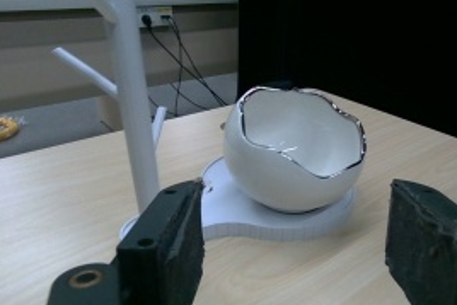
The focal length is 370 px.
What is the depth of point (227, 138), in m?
0.336
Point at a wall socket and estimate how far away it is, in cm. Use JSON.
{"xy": [157, 14], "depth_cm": 156.5}
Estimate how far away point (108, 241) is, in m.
0.331
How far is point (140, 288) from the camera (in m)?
0.070
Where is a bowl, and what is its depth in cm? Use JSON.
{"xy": [294, 142], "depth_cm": 40.2}
